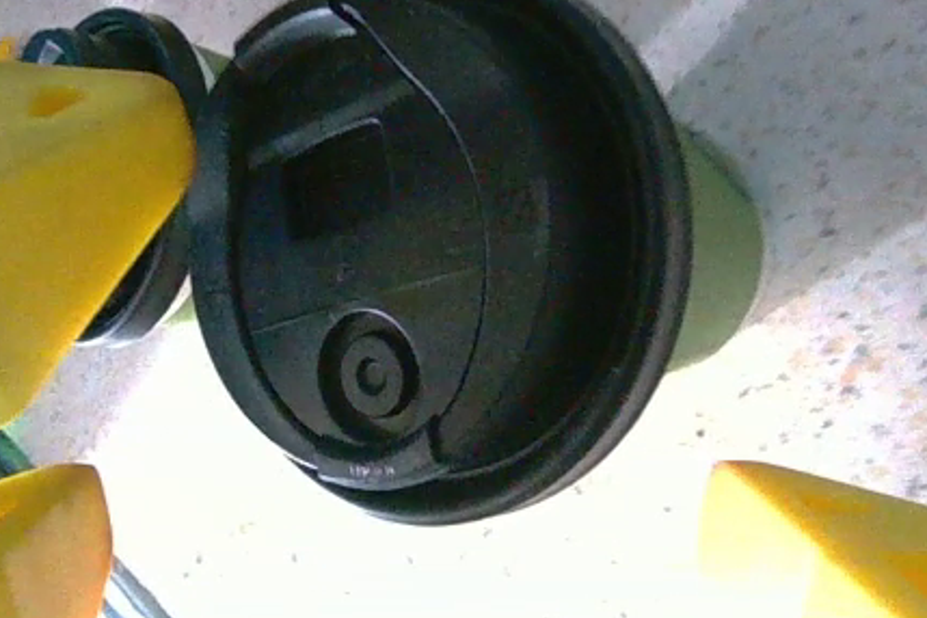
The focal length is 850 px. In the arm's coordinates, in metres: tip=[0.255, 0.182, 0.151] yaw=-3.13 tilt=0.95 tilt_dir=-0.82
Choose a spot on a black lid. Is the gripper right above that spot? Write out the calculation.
Black lid: pixel (437, 204)
Where the gripper would land: (549, 477)
Gap right in the picture: about -0.007 m
Gap up in the picture: about 0.037 m
Picture right, in the arm's axes = (cos(yaw), sin(yaw)) = (cos(-3.13), sin(-3.13)) = (-1.000, -0.012)
Picture up, in the arm's axes = (-sin(yaw), cos(yaw)) = (0.012, -1.000)
Move = gap right * picture right + gap up * picture up = -0.007 * (-1.000, -0.012) + 0.037 * (0.012, -1.000) = (0.007, -0.037) m
Goal = tip + move = (0.255, 0.182) + (0.007, -0.037) = (0.262, 0.145) m
Length of the move = sqrt(0.007^2 + (-0.037)^2) = 0.038 m
Lined up (within 0.02 m)? 0.038 >= 0.02, so no
